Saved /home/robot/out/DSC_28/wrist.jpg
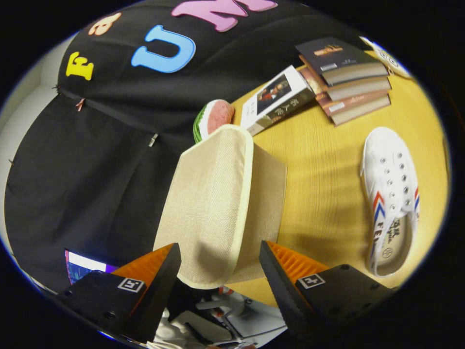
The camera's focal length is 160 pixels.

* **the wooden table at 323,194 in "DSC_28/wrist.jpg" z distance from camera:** 254 mm
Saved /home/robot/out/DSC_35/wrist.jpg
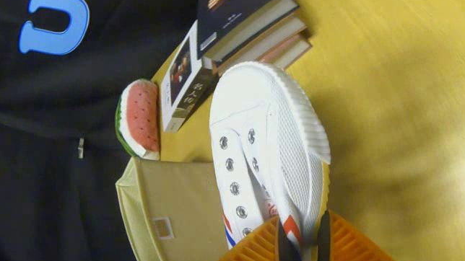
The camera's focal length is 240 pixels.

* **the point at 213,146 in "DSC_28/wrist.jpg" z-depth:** 236 mm
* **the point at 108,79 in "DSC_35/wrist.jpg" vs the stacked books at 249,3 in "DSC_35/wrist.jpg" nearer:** the stacked books at 249,3 in "DSC_35/wrist.jpg"
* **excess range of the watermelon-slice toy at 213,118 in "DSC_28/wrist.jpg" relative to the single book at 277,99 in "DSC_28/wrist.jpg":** 198 mm
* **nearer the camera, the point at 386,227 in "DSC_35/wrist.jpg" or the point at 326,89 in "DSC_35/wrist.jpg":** the point at 386,227 in "DSC_35/wrist.jpg"
